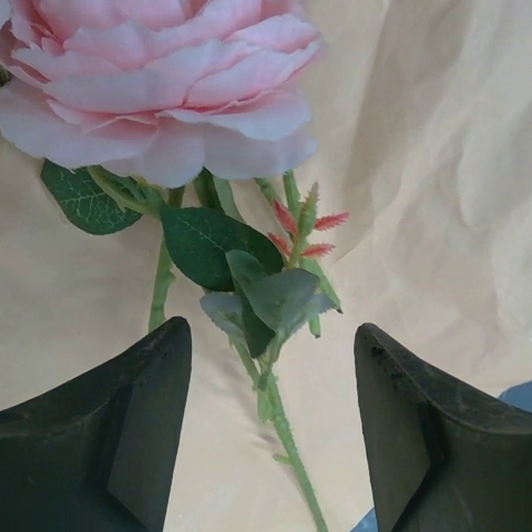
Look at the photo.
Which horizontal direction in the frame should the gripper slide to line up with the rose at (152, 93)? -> left
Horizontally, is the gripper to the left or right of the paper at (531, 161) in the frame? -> left
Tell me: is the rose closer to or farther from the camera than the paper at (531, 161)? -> closer
